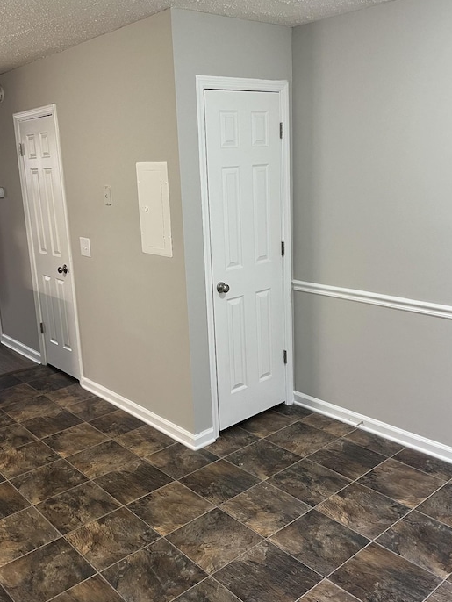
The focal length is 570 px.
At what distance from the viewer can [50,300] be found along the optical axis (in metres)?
4.45

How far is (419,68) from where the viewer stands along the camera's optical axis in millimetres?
2826

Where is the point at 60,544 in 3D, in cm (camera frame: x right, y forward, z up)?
(-73, 255, -108)

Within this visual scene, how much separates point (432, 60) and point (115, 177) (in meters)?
1.85

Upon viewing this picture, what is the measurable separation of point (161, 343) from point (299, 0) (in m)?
1.98

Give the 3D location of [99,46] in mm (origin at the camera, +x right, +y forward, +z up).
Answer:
(-740, 3259, 1493)

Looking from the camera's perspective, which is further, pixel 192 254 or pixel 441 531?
pixel 192 254

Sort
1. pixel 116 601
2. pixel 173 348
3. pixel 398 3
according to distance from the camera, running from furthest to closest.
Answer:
1. pixel 173 348
2. pixel 398 3
3. pixel 116 601

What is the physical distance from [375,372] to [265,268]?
2.92 feet

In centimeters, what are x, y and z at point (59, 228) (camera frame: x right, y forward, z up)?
(-122, 411, 53)

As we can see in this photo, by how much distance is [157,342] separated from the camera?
11.3ft

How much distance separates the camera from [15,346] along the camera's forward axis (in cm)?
514

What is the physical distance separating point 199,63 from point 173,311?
4.43 feet

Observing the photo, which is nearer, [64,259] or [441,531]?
[441,531]

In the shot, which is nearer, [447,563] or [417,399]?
[447,563]

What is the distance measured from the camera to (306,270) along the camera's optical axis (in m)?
3.61

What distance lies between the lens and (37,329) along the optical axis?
15.5 ft

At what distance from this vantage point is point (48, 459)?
3283 mm

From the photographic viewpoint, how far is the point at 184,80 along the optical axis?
2.87m

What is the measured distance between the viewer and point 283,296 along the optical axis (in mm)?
3659

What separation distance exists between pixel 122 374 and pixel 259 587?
188cm

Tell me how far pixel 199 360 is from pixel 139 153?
4.02ft

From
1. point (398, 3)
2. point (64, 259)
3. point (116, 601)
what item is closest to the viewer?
point (116, 601)
